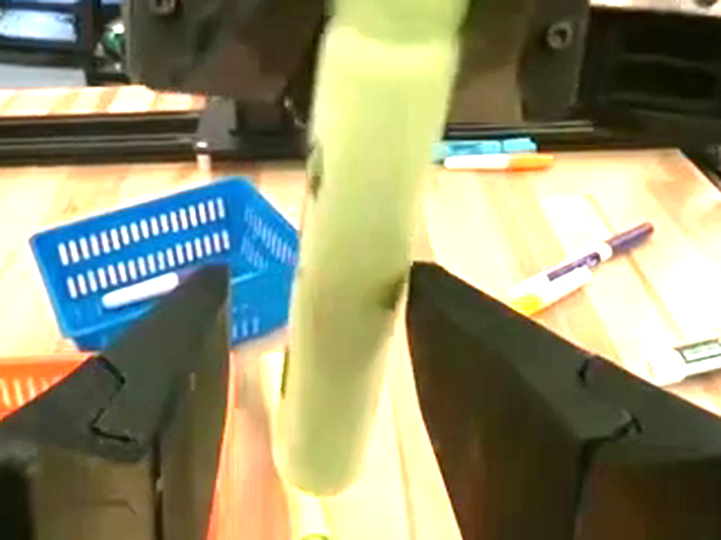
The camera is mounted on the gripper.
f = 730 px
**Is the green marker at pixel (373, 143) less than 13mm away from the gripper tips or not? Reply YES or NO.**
NO.

